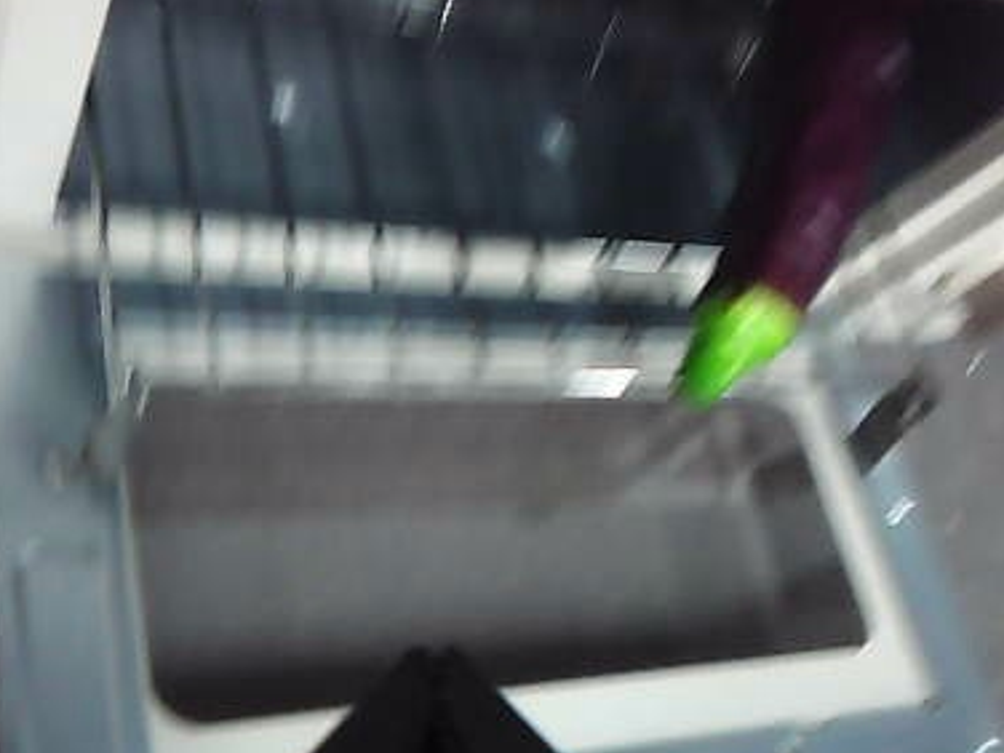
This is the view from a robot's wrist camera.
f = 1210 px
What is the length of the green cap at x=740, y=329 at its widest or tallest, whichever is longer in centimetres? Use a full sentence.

The true length of the green cap at x=740, y=329, not its pixel size, is 3.4cm.

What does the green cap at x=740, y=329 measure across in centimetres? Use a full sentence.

The green cap at x=740, y=329 has a width of 2.2cm.

